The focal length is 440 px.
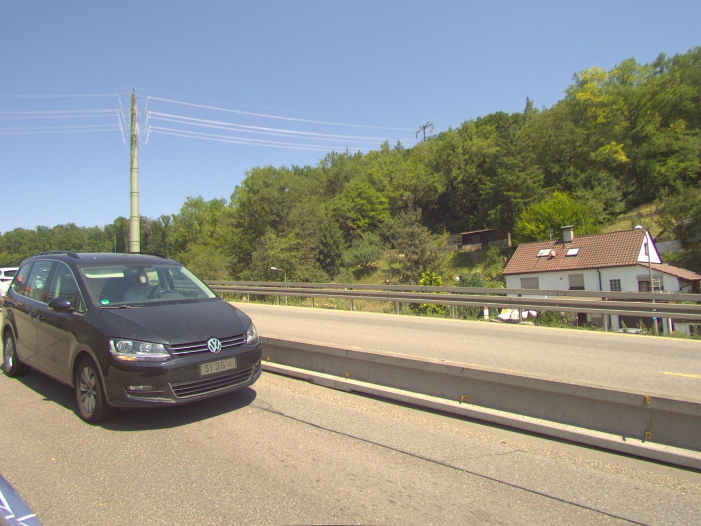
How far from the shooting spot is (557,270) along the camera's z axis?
37931mm

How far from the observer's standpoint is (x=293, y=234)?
68696 millimetres

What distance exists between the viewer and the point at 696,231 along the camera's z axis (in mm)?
41695

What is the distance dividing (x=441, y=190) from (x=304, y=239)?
24270 millimetres

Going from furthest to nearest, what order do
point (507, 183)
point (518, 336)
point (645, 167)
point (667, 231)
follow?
point (645, 167), point (507, 183), point (667, 231), point (518, 336)

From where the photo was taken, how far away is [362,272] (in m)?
73.3

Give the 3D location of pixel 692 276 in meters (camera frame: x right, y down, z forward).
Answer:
(25.67, 1.03, 33.70)

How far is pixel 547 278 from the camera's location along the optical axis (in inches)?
1528

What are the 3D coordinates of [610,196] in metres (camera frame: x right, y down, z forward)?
(33.69, -8.40, 57.83)

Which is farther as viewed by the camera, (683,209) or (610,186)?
(610,186)

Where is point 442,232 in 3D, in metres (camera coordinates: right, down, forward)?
(15.93, -5.18, 76.36)

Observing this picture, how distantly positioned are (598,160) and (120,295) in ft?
212

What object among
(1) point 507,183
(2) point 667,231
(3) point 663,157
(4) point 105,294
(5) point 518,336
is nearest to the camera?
(4) point 105,294

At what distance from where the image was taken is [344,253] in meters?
78.4

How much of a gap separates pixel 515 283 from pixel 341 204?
43757 mm

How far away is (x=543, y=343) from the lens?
8.63m

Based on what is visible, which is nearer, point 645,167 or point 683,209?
point 683,209

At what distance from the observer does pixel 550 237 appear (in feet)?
156

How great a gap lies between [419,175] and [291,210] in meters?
23.6

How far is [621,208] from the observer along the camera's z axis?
191 feet

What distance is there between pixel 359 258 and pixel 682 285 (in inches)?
1689

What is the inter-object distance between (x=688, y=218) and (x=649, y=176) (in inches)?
726

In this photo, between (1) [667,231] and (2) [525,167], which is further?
(2) [525,167]
